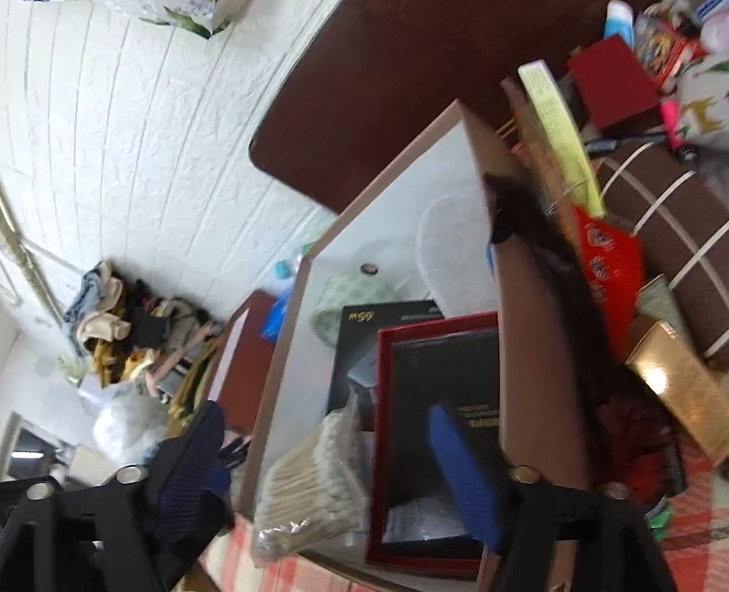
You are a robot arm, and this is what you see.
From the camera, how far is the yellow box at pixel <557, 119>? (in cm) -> 18 cm from the camera.
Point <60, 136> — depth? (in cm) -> Approximately 40 cm.
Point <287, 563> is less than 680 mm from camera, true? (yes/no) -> Yes.
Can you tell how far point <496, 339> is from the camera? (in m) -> Depth: 0.19 m.
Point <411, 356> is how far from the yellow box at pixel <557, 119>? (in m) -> approx 0.18 m
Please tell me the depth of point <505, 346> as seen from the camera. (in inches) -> I'd estimate 5 in.
